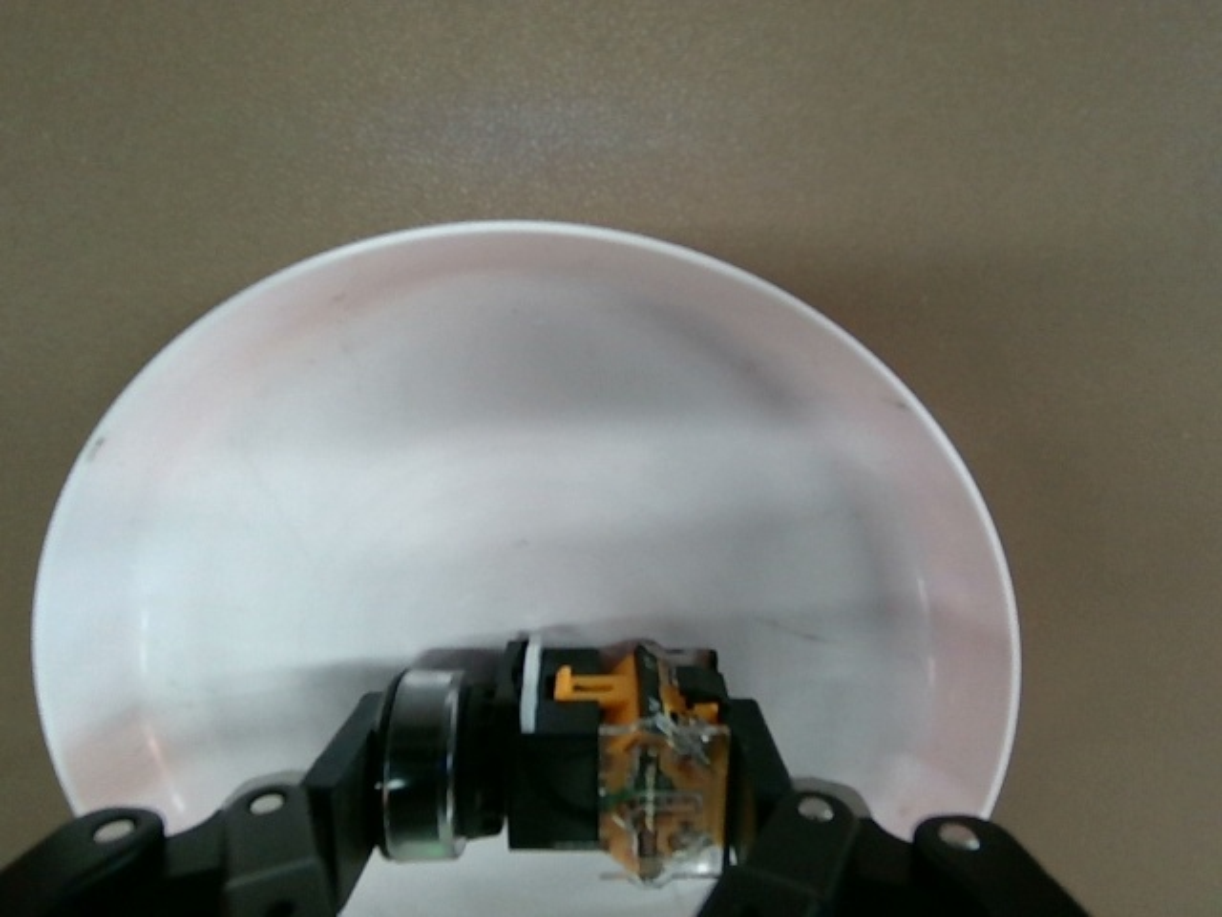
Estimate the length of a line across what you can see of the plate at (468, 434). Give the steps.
Real size ≈ 16.3 cm
Edges: (52, 523), (992, 528)
Apparent size = √((992 − 52)² + (528 − 523)²) = 940 px
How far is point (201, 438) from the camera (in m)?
0.138
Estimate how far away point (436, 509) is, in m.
0.147
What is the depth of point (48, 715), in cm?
13.7
